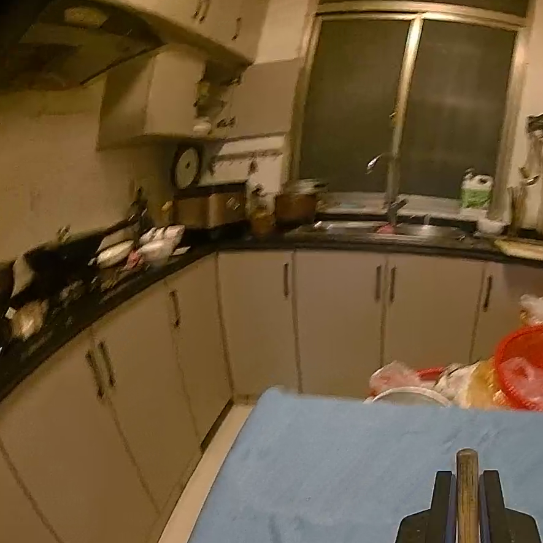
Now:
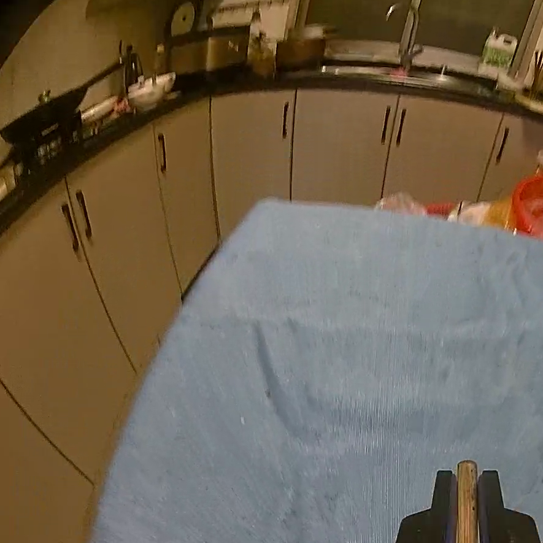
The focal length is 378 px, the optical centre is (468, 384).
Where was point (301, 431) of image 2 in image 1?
out of view
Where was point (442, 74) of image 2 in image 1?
[425, 224]
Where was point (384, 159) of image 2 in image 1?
[380, 317]
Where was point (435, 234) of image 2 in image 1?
[418, 422]
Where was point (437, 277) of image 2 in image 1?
[417, 468]
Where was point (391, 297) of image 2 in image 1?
[379, 492]
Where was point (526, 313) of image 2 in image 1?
hidden
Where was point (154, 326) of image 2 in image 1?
[175, 472]
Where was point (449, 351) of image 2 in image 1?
hidden
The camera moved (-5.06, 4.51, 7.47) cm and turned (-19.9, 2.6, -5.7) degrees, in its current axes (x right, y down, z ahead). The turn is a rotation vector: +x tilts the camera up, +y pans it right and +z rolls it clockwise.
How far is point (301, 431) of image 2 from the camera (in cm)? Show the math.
Match in image 1: out of view, so can't triangulate
Depth: about 22.7 cm
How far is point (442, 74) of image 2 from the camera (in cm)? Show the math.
Match in image 1: (425, 224)
Lens distortion: too large to triangulate
Depth: about 122.6 cm
